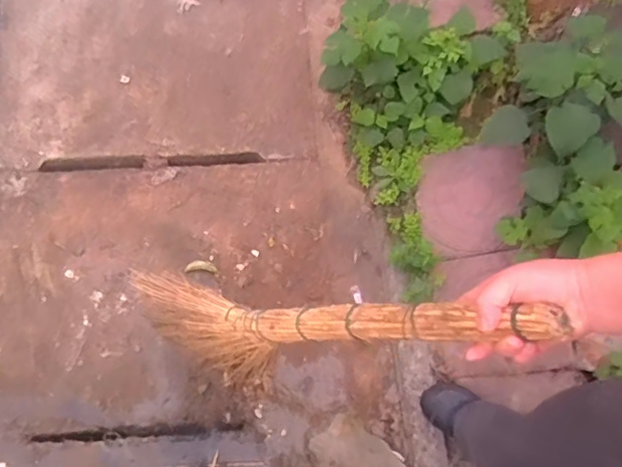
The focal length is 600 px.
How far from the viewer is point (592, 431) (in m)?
0.692

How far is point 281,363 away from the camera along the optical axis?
120.6cm

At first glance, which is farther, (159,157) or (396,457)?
(159,157)

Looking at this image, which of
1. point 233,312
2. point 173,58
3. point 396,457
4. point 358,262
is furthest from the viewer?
point 173,58

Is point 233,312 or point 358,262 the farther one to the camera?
point 358,262

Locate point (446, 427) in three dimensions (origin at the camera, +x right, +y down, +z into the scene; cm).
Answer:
(25.4, 36.9, 112.9)

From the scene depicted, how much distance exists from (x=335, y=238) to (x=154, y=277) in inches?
18.42

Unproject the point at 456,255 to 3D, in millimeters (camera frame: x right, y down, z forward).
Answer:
(293, 48, 1233)

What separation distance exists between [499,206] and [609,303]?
78.2 cm

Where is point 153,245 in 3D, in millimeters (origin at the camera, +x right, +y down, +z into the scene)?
(-343, 29, 1279)

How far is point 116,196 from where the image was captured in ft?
4.261

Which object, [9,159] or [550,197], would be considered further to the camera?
[9,159]

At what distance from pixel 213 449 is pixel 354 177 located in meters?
0.655

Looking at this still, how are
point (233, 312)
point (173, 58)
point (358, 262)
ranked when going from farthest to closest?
point (173, 58)
point (358, 262)
point (233, 312)

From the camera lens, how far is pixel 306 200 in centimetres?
132.9

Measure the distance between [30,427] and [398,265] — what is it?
0.794m

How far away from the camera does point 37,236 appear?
4.123 feet

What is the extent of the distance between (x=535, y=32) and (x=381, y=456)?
3.137ft

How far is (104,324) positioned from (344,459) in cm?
55.2

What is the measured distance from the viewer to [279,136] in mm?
1393

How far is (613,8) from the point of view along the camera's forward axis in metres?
1.332

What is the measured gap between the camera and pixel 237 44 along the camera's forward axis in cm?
146.3

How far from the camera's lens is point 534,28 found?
1.369 metres
